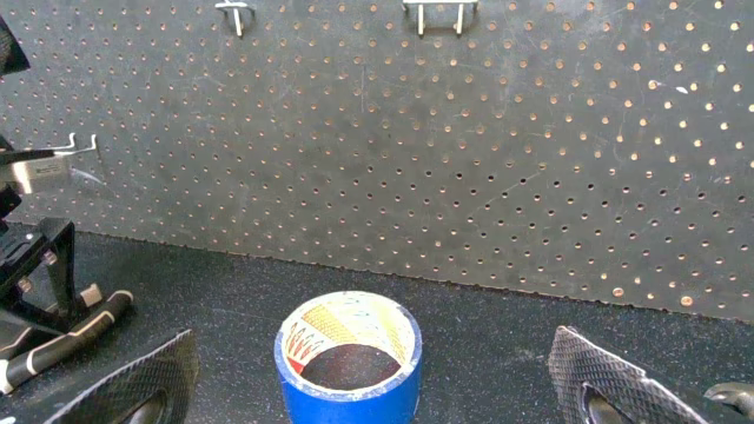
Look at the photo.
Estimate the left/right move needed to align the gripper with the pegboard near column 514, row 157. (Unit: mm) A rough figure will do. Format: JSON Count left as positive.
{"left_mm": -109}
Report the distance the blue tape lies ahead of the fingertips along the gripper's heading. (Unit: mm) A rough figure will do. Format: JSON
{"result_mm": 62}
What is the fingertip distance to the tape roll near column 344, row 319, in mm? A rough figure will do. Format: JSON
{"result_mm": 185}
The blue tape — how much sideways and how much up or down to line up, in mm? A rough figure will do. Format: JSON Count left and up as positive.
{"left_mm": -3, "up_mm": -116}
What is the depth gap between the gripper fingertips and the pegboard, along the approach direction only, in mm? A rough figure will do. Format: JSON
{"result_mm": 227}
